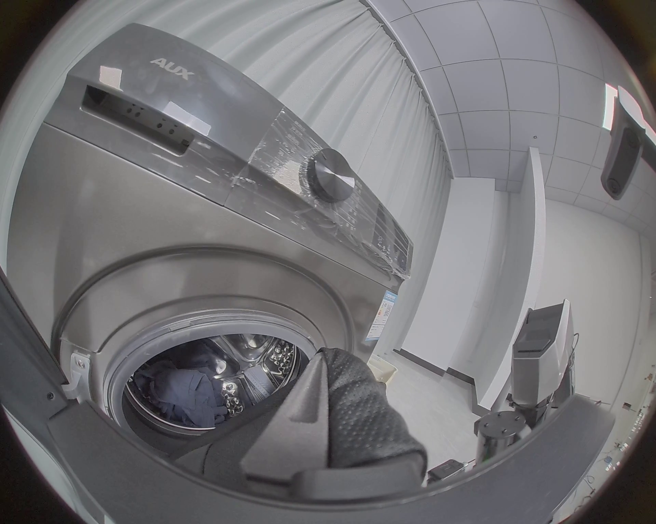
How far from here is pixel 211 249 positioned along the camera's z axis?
0.441 ft

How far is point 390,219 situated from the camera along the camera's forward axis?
29.7 centimetres

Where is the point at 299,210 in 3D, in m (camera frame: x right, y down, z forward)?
(-0.028, -0.051, 0.170)

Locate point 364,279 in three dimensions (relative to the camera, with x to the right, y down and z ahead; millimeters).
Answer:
(57, 28, 273)

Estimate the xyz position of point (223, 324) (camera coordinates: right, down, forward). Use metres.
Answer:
(-0.101, 0.062, 0.152)

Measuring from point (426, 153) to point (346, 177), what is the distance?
2.00 metres

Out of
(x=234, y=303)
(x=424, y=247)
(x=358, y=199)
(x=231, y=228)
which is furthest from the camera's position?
(x=424, y=247)

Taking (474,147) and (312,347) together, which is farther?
(474,147)

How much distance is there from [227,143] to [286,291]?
15.7 cm

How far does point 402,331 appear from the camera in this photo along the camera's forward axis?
223.6 cm

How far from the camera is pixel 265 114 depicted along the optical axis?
0.416 ft

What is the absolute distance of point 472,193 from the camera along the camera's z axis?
84.50 inches

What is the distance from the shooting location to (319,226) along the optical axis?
0.19 meters

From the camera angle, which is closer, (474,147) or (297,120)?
(297,120)

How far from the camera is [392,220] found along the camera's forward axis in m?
0.30

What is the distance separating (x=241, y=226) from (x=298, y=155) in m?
0.09

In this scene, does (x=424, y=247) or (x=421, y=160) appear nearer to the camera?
(x=421, y=160)

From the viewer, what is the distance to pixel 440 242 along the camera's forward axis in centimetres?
228.7

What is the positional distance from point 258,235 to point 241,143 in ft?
0.26

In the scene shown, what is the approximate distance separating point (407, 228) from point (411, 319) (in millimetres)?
1407

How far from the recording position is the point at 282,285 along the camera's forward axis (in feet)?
0.64

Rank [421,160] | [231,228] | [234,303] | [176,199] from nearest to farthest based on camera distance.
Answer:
1. [176,199]
2. [231,228]
3. [234,303]
4. [421,160]

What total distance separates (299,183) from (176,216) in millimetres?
109
